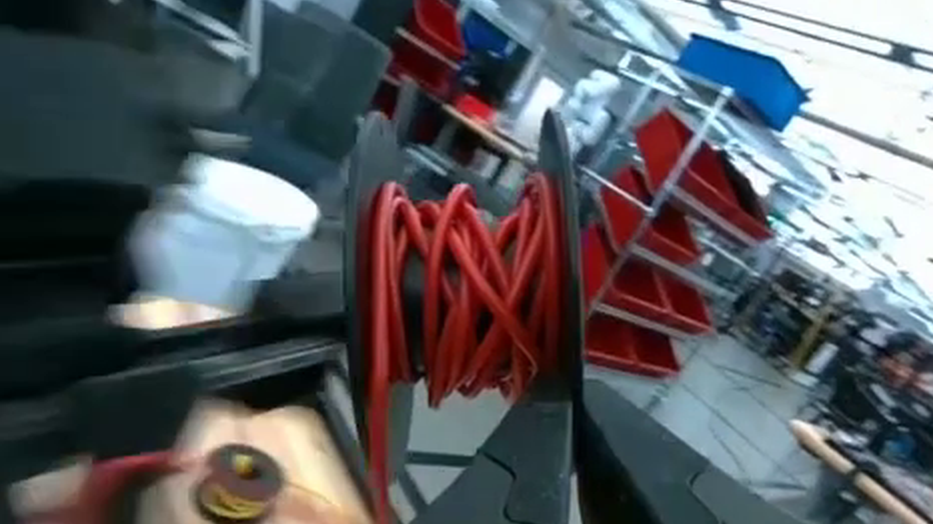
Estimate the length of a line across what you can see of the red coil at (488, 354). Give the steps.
Actual size ≈ 3.1 cm
Opposite edges: (369, 354), (557, 354)
Apparent size = 557 - 369 = 188 px
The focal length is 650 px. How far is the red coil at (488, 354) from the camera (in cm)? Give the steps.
Depth = focal length * actual size / apparent size = 650 * 3.1 / 188 = 10.7 cm
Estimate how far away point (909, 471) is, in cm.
231.2
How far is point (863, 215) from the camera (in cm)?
450.0
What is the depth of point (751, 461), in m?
4.01
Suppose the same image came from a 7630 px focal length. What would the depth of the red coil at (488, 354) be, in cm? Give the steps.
Depth = focal length * actual size / apparent size = 7630 * 3.1 / 188 = 125.8 cm
